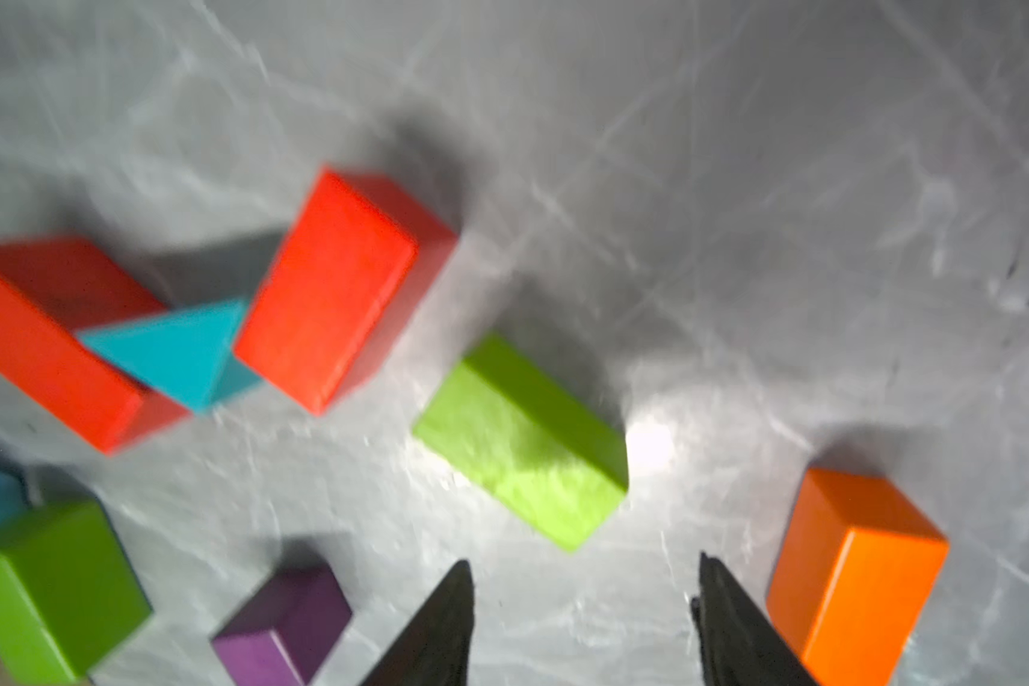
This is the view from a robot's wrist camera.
please estimate depth for the teal triangle near (174, 349)
Report lengths in cm. A rough figure will do. 12 centimeters
I'd like to know the width of the green block near (503, 422). Report lengths in cm. A rough figure will do. 4 centimeters
How far from the green block near (503, 422) is the orange block near (864, 550)? Report lengths in cm. A rough figure will do. 11 centimeters
distance from camera to the green block near (503, 422)? Report lengths in cm. A rough figure will do. 12 centimeters
